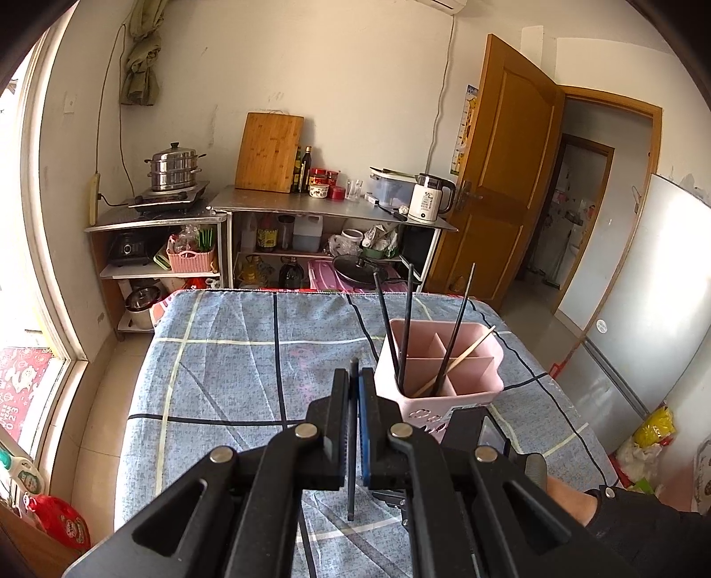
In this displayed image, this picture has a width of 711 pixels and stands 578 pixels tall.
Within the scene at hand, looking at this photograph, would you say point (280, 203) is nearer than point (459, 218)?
Yes

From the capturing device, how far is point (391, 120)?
52.18 inches

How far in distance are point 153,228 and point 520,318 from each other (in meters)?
2.811

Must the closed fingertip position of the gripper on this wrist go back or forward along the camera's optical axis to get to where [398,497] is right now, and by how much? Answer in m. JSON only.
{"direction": "forward", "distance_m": 0.097}

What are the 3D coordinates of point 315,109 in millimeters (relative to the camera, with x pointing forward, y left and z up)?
(1202, 198, 1068)

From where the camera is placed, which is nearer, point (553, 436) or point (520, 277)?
point (553, 436)

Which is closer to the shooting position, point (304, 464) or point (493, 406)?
point (304, 464)

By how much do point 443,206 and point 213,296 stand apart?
1167 millimetres

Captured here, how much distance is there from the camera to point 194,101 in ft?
3.176

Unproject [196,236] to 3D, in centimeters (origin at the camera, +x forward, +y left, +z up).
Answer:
(104.7, 68.7, 30.6)

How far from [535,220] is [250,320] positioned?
6.434 feet

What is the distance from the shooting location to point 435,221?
131.5cm

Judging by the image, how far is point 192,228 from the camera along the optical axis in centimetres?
104.0

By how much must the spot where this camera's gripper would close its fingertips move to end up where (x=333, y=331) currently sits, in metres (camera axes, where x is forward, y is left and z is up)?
(0.364, 0.033, -0.011)

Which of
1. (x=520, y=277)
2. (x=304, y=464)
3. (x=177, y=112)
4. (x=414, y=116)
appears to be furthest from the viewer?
(x=520, y=277)

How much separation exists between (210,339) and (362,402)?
0.396 meters

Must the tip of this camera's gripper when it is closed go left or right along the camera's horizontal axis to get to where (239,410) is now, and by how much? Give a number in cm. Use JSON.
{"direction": "left", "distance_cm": 14.6}

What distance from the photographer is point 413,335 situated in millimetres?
332

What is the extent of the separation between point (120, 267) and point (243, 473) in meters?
1.456

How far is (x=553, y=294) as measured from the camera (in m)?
2.994

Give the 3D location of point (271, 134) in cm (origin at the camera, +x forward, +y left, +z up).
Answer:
(118.4, 41.8, 89.8)

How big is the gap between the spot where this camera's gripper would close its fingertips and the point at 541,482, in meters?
0.198

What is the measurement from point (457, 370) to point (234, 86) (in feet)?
5.258

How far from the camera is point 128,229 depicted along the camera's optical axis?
0.949 metres

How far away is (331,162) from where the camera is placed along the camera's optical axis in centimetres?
139.8

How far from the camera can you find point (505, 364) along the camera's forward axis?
1.615 ft

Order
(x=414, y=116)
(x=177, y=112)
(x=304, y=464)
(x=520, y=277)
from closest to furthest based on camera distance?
1. (x=304, y=464)
2. (x=177, y=112)
3. (x=414, y=116)
4. (x=520, y=277)
